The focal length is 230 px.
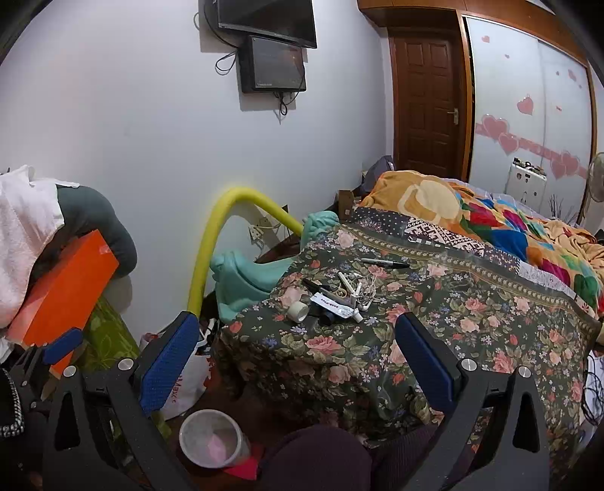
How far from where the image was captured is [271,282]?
94.6 cm

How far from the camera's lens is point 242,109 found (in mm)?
910

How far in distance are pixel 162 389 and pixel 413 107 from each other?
305.9 centimetres

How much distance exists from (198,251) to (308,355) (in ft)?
2.568

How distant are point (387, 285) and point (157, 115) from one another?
912mm

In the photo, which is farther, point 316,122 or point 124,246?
point 316,122

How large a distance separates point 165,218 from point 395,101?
275.1cm

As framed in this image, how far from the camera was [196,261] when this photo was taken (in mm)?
960

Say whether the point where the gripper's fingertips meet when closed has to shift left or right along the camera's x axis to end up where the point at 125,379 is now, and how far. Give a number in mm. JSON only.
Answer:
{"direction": "left", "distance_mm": 62}

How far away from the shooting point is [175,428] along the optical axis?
58.3cm

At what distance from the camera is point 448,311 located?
0.409 m

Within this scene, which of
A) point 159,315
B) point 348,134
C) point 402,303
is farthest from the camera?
point 348,134

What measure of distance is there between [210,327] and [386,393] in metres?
0.851

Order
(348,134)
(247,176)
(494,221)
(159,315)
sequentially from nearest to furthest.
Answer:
(494,221), (159,315), (247,176), (348,134)

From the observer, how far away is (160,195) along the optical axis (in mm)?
753

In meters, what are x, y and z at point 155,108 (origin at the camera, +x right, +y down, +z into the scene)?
(-0.497, -0.506, 0.609)

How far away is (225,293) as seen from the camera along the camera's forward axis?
0.913 m

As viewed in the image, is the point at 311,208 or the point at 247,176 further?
the point at 311,208

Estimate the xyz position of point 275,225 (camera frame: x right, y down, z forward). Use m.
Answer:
(-0.112, -0.139, 1.344)

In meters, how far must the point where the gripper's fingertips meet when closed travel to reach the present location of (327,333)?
0.293

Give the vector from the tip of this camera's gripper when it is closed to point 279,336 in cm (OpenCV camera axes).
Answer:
(-2.8, 11.5, 25.8)

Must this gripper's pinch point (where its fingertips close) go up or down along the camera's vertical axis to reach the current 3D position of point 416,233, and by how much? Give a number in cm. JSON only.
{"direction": "up", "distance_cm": 8.3}

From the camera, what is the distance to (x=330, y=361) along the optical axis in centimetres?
33.0

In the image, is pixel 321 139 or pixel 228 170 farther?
pixel 321 139

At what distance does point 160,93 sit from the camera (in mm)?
597

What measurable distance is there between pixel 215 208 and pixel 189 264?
27.1 centimetres

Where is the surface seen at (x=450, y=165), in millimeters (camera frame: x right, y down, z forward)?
(1848, -990, 2175)
